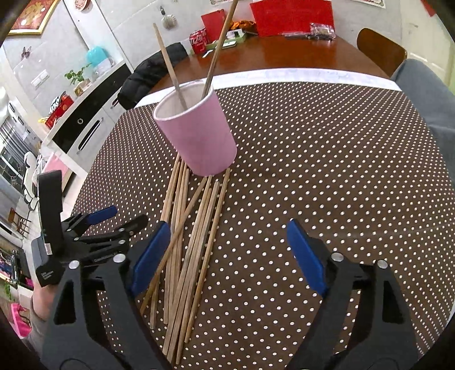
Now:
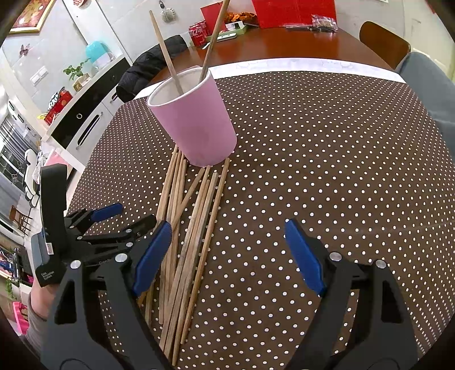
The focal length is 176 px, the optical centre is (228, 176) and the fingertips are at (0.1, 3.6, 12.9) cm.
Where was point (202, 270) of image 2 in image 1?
[205, 272]
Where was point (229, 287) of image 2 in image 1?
[230, 287]
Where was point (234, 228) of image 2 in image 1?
[234, 233]
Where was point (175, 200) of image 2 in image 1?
[178, 208]
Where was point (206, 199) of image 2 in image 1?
[209, 207]
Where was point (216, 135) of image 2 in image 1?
[217, 147]
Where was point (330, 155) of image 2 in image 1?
[325, 165]
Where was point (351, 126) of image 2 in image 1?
[345, 136]
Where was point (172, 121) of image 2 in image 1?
[176, 134]
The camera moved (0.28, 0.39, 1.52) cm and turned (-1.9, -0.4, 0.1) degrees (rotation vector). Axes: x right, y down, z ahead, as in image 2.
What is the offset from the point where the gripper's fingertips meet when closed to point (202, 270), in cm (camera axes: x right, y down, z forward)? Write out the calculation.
In image 1: (205, 272)
Lens distortion: too large to triangulate
Estimated depth ≈ 16.4 cm
Right of the camera ≈ -2.7 cm
Down from the camera ≈ 9.8 cm
From the fingertips = (right, down, depth) - fingertips = (-2.7, 9.8, 16.4) - (0.1, 3.6, 12.9) = (-2.8, 6.2, 3.5) cm
If I closed now, would that point be between the fingertips? no
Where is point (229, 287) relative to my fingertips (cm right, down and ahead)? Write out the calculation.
In image 1: (230, 287)
Lens distortion: too large to triangulate
Estimated depth ≈ 14.9 cm
Right of the camera ≈ 0.1 cm
Down from the camera ≈ 10.9 cm
From the fingertips = (right, down, depth) - fingertips = (0.1, 10.9, 14.9) - (0.1, 3.6, 12.9) = (0.0, 7.3, 2.0) cm
If I closed now, would that point be between the fingertips? no
